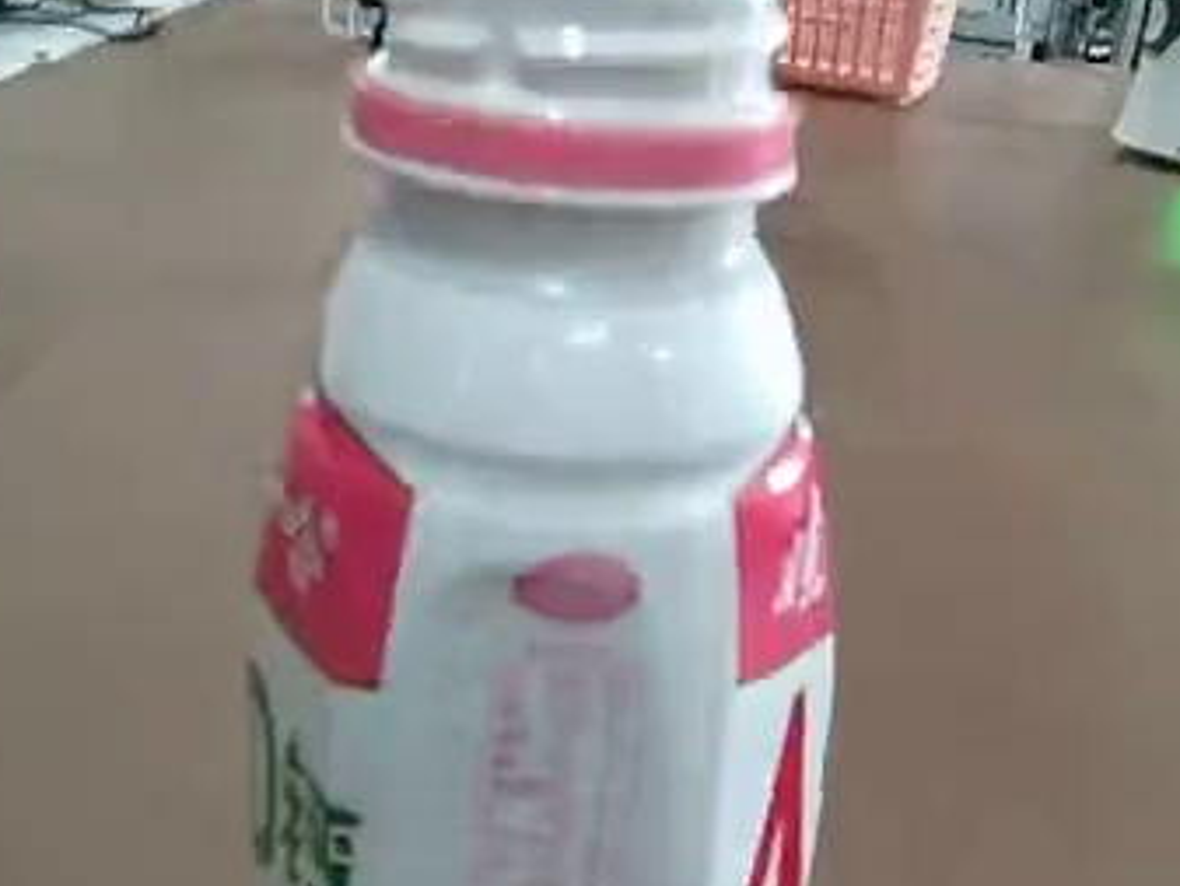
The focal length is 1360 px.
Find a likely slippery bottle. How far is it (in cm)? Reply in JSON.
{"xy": [540, 677], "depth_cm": 12.1}
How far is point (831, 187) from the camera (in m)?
0.99
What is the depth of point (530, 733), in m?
0.12
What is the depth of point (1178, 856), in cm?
33.3
